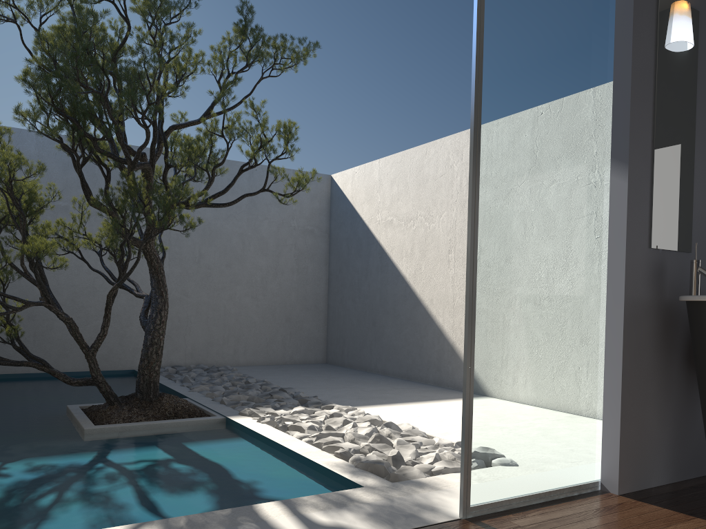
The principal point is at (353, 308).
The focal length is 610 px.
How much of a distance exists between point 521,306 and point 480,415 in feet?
1.73

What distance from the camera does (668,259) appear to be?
312cm

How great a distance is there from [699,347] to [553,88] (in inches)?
54.1

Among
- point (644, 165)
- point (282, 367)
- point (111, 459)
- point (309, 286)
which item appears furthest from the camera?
point (309, 286)

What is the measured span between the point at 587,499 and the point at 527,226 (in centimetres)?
132

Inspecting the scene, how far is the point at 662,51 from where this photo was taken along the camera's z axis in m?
3.04

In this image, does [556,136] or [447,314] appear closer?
[556,136]

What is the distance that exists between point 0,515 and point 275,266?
6056 millimetres

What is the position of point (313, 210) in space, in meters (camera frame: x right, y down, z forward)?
(-0.57, -1.41, 8.77)

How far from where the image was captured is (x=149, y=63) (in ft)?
11.5

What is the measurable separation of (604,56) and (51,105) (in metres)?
3.17

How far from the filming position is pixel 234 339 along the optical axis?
8.19 m

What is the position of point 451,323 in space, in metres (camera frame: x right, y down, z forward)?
(1.06, 0.16, 6.58)

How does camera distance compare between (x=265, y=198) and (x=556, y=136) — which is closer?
(x=556, y=136)

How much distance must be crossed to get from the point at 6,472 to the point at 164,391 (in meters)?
2.91

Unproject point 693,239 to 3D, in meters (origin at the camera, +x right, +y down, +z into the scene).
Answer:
(1.81, -0.37, 3.24)

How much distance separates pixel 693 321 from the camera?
2836 millimetres

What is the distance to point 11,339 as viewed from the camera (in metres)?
4.52

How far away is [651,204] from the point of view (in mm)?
3037

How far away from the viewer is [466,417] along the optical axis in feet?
8.45

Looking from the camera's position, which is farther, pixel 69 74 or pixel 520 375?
pixel 69 74

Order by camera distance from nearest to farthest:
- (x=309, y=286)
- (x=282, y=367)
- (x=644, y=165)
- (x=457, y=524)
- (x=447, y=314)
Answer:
(x=457, y=524), (x=644, y=165), (x=447, y=314), (x=282, y=367), (x=309, y=286)

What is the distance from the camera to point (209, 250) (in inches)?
315
